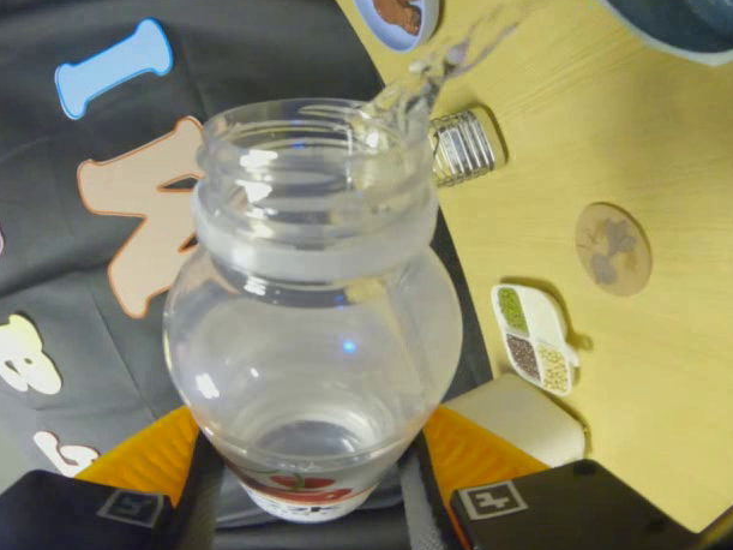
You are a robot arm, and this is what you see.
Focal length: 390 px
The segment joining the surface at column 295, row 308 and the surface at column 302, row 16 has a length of 31.8 in.
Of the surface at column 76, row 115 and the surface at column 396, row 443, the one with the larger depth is the surface at column 76, row 115.
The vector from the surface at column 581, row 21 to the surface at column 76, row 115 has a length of 36.0 in.
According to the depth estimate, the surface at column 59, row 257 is 25.6 in from the camera.
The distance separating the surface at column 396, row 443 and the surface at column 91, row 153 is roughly 33.8 in.
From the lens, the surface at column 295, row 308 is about 2.8 in away.
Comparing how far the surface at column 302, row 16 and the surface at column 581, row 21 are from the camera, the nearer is the surface at column 581, row 21.
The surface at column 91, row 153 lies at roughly 25.0 in from the camera.
